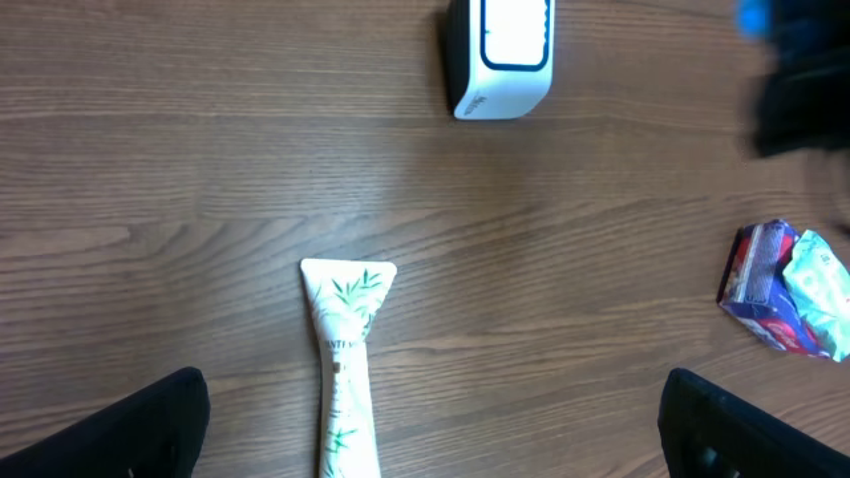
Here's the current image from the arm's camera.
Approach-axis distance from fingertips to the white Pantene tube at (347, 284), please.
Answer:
About 0.235 meters
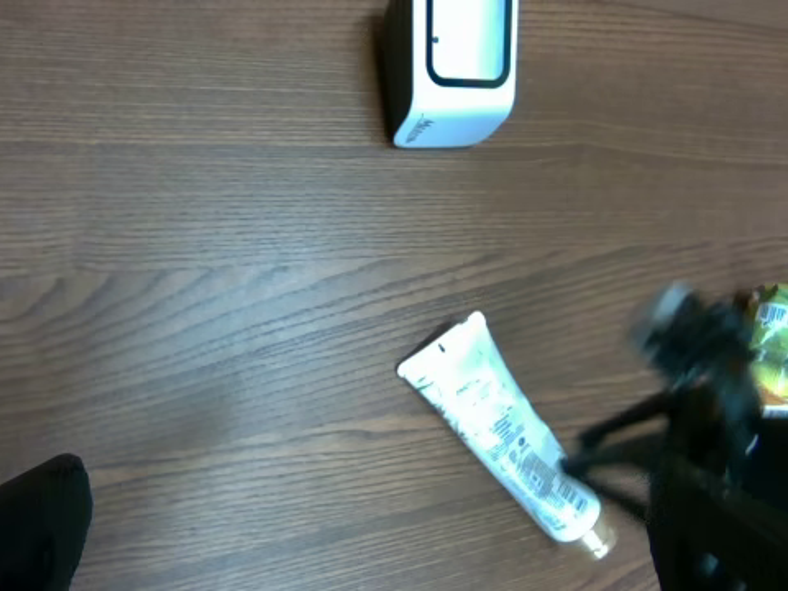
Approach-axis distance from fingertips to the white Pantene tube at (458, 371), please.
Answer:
About 0.275 meters
